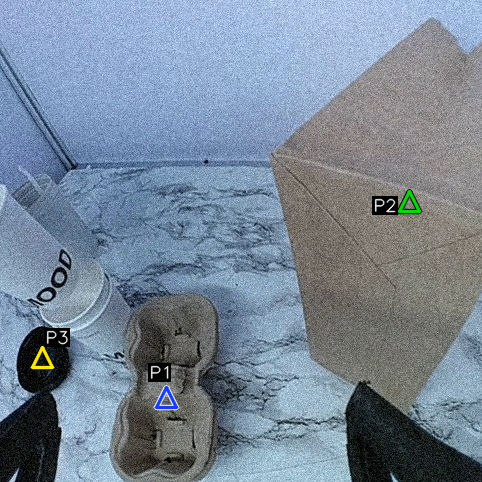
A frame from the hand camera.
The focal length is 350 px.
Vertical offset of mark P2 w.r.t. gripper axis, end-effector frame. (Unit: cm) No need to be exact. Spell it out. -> Up: five centimetres
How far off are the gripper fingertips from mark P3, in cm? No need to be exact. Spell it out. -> Forty-three centimetres
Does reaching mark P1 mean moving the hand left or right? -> Left
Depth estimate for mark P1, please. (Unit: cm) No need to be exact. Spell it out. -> Thirty-two centimetres
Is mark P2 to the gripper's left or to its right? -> Right
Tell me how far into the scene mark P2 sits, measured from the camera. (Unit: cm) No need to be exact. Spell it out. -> Thirteen centimetres
